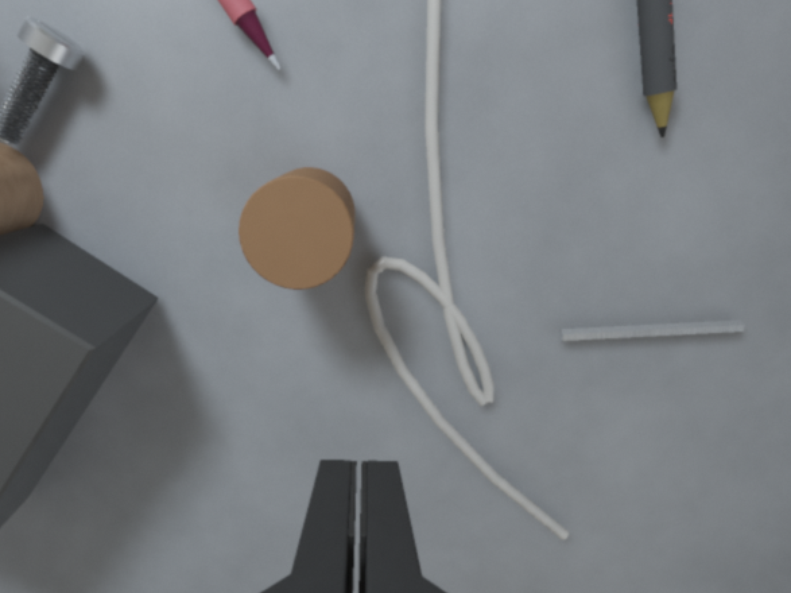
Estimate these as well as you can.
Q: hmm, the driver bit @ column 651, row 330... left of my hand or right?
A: Right, I think.
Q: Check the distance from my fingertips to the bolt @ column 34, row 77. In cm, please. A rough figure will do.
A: About 17 cm from the bolt @ column 34, row 77.
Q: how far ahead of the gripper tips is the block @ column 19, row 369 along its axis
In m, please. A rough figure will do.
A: Approx. 0.06 m.
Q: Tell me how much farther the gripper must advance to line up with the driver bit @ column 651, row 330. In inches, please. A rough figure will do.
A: 4 in ahead.
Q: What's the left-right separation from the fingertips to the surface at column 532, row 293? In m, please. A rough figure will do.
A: 0.07 m right, roughly.
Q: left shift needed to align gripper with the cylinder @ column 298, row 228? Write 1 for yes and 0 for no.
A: 1
